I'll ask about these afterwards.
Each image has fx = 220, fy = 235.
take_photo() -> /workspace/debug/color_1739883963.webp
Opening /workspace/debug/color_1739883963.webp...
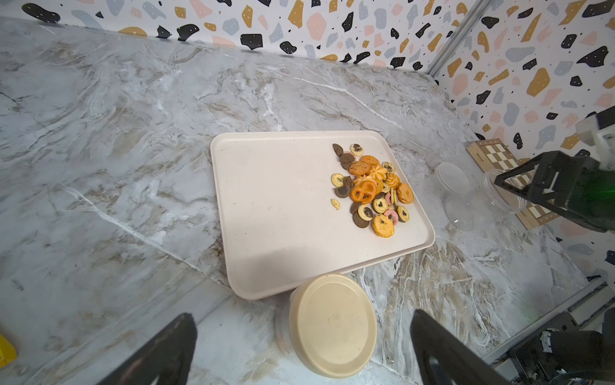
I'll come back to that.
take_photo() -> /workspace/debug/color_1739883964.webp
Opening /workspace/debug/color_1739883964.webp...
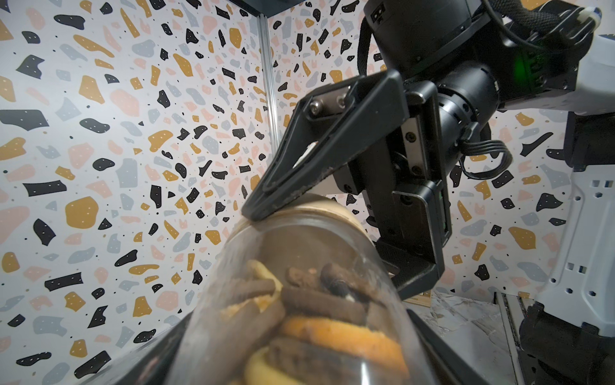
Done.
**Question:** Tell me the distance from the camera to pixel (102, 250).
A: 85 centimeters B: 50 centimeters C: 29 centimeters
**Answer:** B

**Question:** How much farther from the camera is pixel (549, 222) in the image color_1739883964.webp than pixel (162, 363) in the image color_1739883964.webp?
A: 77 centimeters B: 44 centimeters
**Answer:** B

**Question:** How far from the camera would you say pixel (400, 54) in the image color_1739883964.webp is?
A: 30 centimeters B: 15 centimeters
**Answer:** B

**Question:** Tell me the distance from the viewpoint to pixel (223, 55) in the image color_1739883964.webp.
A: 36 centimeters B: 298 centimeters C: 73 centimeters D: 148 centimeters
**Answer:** C

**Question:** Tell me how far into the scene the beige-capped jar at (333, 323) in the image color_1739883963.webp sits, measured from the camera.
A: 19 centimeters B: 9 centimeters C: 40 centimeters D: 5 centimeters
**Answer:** A

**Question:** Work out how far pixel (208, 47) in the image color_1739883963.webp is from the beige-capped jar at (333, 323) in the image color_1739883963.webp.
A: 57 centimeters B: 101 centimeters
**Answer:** A

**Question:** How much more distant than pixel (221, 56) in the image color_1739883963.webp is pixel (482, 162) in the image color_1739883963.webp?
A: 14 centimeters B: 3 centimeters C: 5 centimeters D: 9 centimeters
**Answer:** D

